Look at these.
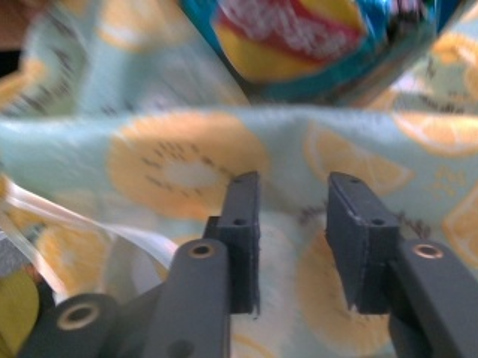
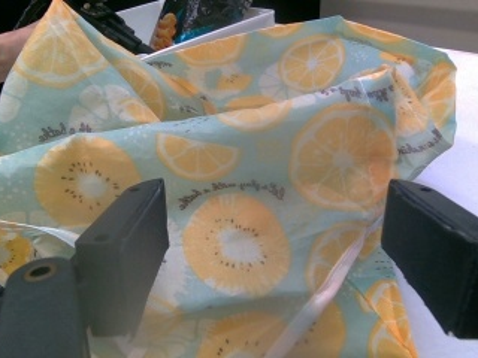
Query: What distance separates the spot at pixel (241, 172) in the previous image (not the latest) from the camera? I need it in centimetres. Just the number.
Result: 10.4
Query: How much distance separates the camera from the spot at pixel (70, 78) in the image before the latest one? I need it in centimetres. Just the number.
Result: 15.1
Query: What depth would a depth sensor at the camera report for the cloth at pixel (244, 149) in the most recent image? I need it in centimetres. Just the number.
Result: 14.1
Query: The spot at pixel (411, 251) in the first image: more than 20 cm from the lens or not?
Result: No.
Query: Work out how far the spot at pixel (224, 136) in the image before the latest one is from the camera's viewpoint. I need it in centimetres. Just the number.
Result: 9.8
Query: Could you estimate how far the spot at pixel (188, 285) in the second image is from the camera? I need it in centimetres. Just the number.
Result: 13.3
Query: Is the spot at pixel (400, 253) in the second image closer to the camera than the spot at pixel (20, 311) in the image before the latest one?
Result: Yes.
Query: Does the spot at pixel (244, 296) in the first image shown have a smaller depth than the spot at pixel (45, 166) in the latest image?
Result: Yes.
